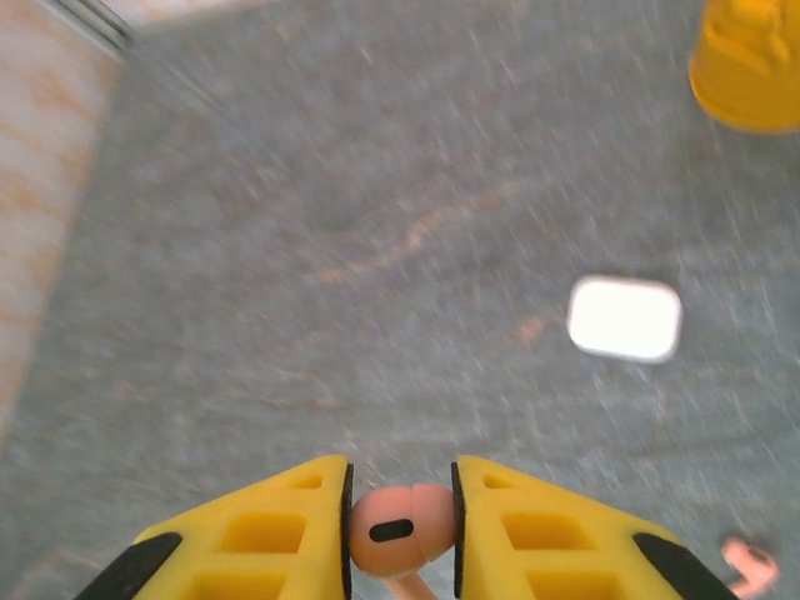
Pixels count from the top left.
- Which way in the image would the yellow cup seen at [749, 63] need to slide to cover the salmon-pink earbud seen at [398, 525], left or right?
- Left
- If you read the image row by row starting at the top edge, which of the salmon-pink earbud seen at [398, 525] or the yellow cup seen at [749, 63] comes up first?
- The yellow cup
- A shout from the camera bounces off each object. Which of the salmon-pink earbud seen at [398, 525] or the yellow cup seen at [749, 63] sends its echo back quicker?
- The salmon-pink earbud
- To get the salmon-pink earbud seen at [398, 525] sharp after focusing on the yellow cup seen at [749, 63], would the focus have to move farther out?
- No
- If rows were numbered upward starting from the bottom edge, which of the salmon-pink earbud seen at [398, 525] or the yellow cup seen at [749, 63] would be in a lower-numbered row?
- The salmon-pink earbud
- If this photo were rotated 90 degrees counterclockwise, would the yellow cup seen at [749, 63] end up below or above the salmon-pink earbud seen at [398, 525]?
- Above
